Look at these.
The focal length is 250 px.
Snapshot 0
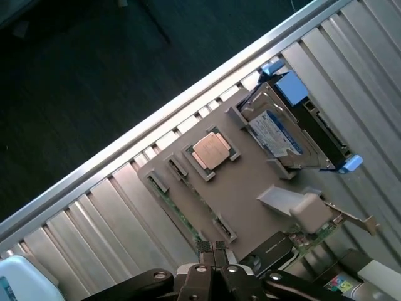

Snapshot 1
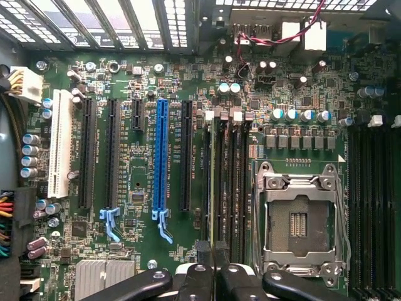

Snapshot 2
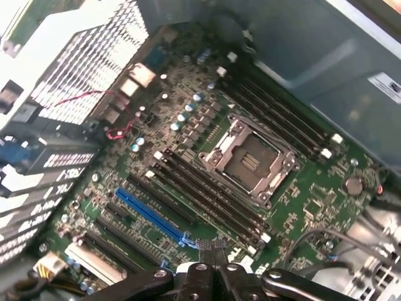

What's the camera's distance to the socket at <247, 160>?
About 0.285 m.
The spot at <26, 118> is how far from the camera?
About 0.148 m.
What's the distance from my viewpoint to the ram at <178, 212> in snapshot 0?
About 0.342 m.
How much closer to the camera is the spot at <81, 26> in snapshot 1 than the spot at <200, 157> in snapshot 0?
0.173 m.
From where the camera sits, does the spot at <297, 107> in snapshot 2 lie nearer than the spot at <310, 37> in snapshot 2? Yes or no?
No.
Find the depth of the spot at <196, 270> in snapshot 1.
About 0.097 m.
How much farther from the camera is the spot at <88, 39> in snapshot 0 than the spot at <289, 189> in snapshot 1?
1.028 m.
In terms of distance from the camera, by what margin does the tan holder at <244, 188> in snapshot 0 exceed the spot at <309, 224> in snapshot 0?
About 0.137 m.
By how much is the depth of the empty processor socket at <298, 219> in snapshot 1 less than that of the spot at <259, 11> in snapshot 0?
1.072 m.
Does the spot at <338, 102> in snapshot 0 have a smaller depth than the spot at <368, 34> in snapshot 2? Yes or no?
No.
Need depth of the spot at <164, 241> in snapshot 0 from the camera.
About 0.364 m.
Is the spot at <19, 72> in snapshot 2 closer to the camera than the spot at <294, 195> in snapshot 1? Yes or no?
Yes.
